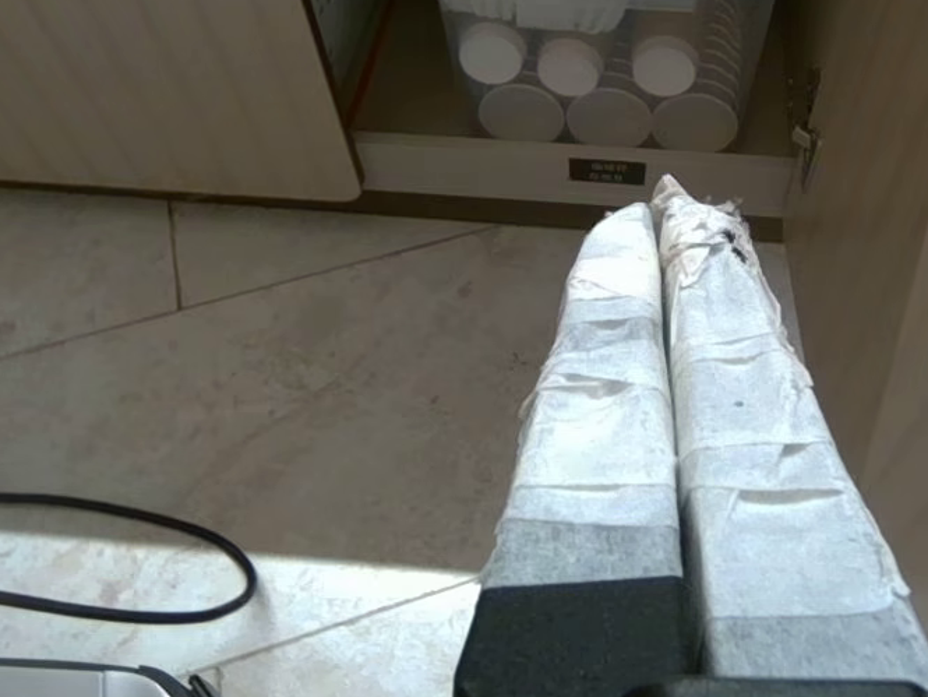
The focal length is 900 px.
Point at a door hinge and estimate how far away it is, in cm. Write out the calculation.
Pixel: (800, 85)
Opposite edges: (803, 74), (805, 189)
Span in pixels = sqrt((805 - 803)^2 + (189 - 74)^2) = 115 px
Real span ≈ 9.9 cm
Depth = focal length * real span / span in pixels = 900 * 9.9 / 115 = 77.5 cm
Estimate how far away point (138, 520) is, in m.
0.75
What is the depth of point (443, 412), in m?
0.81
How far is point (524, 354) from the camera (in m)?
0.84
